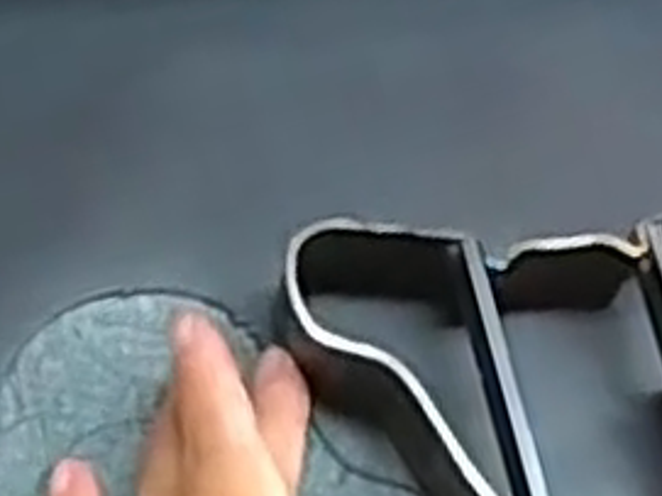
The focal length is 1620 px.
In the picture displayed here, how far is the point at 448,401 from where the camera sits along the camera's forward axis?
426 millimetres

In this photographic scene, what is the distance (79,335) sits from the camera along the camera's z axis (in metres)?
0.421

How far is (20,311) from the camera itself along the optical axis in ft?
1.382

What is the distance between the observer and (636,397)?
0.441 meters

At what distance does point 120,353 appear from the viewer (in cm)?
42.0
